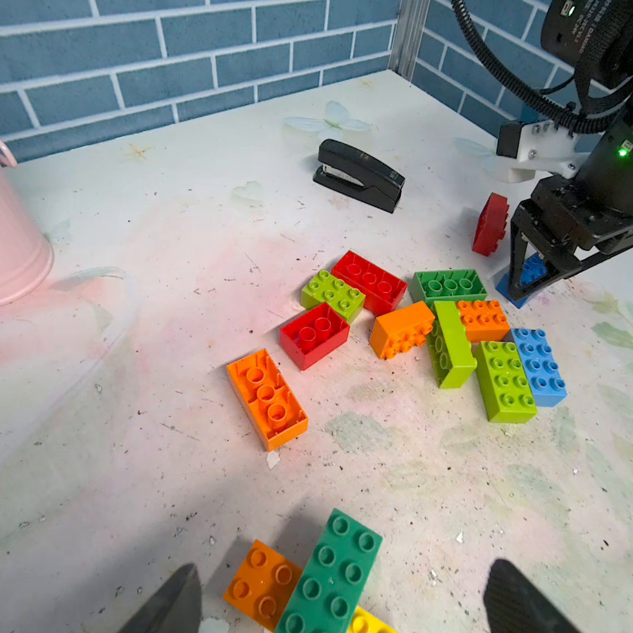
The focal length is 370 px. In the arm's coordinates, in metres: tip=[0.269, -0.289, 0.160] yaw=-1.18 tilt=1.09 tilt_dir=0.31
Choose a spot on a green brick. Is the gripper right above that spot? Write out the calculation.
Green brick: at (330, 585)
Spot straight below the gripper: (307, 600)
Offset right in the image: about 0.012 m
Offset up in the image: about 0.006 m
Image right, in the arm's axes = (cos(yaw), sin(yaw)) = (cos(-1.18), sin(-1.18)) = (0.381, -0.925)
Image up, in the arm's axes = (-sin(yaw), cos(yaw)) = (0.925, 0.381)
Move = offset right * image right + offset up * image up = 0.012 * (0.381, -0.925) + 0.006 * (0.925, 0.381) = (0.010, -0.009) m
Target = tip + move = (0.269, -0.289) + (0.010, -0.009) = (0.279, -0.298) m
Distance to move = sqrt(0.010^2 + (-0.009)^2) = 0.013 m
Lined up (within 0.02 m)? 0.013 < 0.02, so yes
